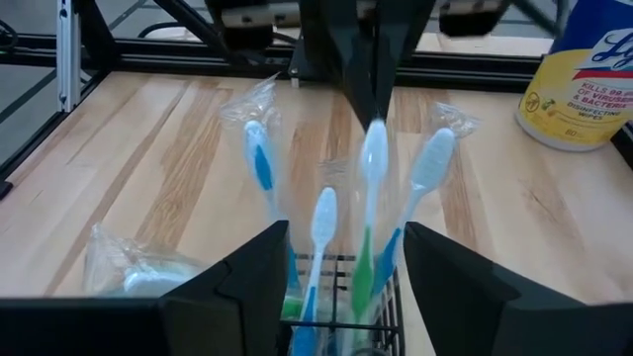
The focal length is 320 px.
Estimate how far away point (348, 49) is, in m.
0.173
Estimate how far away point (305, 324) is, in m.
0.167
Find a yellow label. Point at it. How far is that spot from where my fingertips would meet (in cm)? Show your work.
Where the fingertips would meet: pixel (347, 234), depth ≈ 10.9 cm
Yellow label: pixel (577, 102), depth ≈ 34.9 cm
Ahead = object depth - fingertip depth = 34.9 - 10.9 = 24.0 cm
Right of the fingertips ≈ 27.6 cm
Down from the fingertips ≈ -10.3 cm
Straight-line distance = √(ahead² + right² + down²) = √(24.0² + 27.6² + (-10.3)²) = 38.0 cm
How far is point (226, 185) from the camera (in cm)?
36.1
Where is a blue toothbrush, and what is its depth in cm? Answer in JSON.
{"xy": [258, 149], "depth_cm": 13.0}
